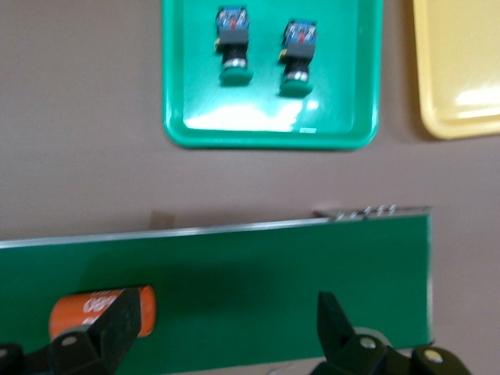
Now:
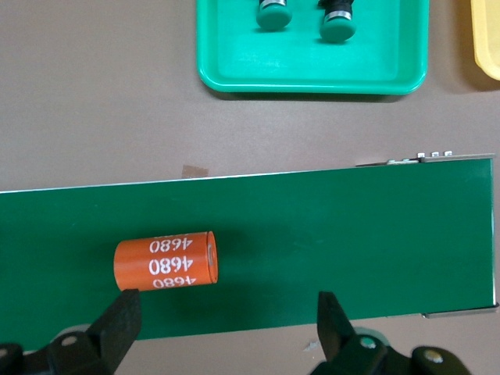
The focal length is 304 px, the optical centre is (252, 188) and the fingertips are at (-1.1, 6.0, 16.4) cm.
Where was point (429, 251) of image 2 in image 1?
[372, 299]
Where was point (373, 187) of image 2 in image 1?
[320, 243]
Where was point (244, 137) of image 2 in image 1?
[209, 186]
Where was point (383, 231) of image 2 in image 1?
[330, 282]
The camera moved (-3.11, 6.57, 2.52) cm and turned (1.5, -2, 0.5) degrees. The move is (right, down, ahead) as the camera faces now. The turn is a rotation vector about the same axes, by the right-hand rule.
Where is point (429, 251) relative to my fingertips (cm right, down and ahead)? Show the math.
In image 1: (372, 299)
Lens distortion: small
Corrected for the turn = (372, 299) rotated by (-1.5, 2, -0.5) degrees = (387, 309)
Shift in y = 309 − 251 = 58 px
Pixels from centre = 309 − 188 = 121 px
Depth = (focal length × move down − pixels from centre × move ahead) ÷ shift = (304 × 6.57 − 121 × 2.52) ÷ 58 = (1997.28 − 304.92) ÷ 58 = 1692.36 ÷ 58 = 29.2 cm
Right of the camera ≈ 17.2 cm
Down from the camera ≈ 6.1 cm
From the fingertips = (right, down, depth) − fingertips = (17.2, 6.1, 29.2) − (-1.1, 6.0, 16.4) = (18.3, 0.1, 12.8) cm
If I closed now, would that point be between the fingertips? no
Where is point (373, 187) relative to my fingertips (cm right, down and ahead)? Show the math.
In image 1: (320, 243)
Lens distortion: small
Corrected for the turn = (320, 243) rotated by (-1.5, 2, -0.5) degrees = (332, 251)
Shift in y = 251 − 187 = 64 px
Pixels from centre = 251 − 188 = 63 px
Depth = (focal length × move down − pixels from centre × move ahead) ÷ shift = (304 × 6.57 − 63 × 2.52) ÷ 64 = (1997.28 − 158.76) ÷ 64 = 1838.52 ÷ 64 = 28.7 cm
Right of the camera = (x − centre x) × depth ÷ focal length = (373 − 252) × 28.7 ÷ 304 = 11.4 cm
Down from the camera = (y − centre y) × depth ÷ focal length = (187 − 188) × 28.7 ÷ 304 = -0.1 cm
From the fingertips = (right, down, depth) − fingertips = (11.4, -0.1, 28.7) − (-1.1, 6.0, 16.4) = (12.5, -6.1, 12.3) cm
If I closed now, would that point be between the fingertips? no
